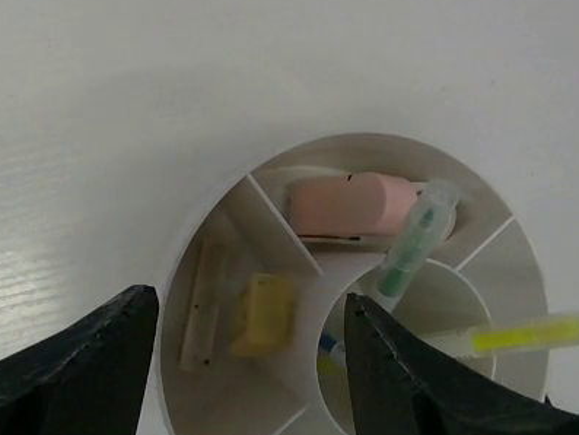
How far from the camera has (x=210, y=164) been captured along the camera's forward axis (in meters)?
0.277

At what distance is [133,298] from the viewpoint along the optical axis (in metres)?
0.137

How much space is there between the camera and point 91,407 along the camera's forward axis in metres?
0.099

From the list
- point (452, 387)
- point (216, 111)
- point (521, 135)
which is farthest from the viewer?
point (521, 135)

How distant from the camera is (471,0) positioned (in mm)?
327

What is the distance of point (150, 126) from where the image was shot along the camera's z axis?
270 mm

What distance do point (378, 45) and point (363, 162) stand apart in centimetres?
12.2

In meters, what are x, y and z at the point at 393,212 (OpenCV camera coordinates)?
(0.035, -0.002, 0.197)

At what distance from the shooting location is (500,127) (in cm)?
32.8

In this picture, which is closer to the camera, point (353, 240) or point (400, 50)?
point (353, 240)

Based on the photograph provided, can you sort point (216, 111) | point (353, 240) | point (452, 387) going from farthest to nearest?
point (216, 111) > point (353, 240) > point (452, 387)

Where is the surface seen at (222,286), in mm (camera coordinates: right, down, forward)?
(-27, 28, 226)

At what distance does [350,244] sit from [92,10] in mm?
163

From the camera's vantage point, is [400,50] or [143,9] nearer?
[143,9]

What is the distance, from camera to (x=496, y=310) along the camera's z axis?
23.7 centimetres

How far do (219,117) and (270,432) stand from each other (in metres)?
0.156

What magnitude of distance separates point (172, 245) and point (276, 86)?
95 millimetres

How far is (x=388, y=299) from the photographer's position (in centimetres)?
17.3

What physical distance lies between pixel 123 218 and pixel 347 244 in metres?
0.110

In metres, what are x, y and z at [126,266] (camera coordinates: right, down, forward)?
(-0.076, 0.023, 0.262)

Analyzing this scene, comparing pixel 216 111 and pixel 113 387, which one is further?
pixel 216 111

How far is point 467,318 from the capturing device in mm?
182

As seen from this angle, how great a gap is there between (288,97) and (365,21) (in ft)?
0.199
